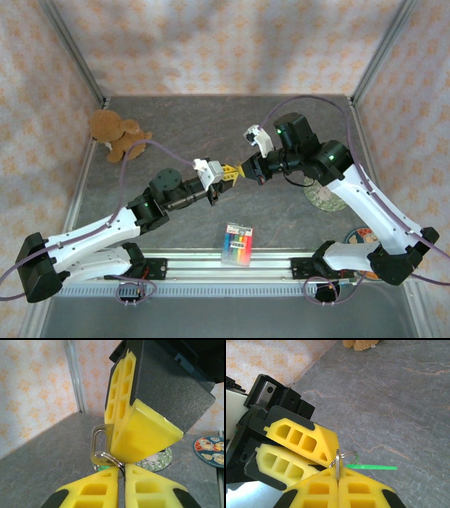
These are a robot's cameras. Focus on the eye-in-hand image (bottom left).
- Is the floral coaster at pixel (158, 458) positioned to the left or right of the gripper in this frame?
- right
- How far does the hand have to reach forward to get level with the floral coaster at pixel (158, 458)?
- 12.9 in
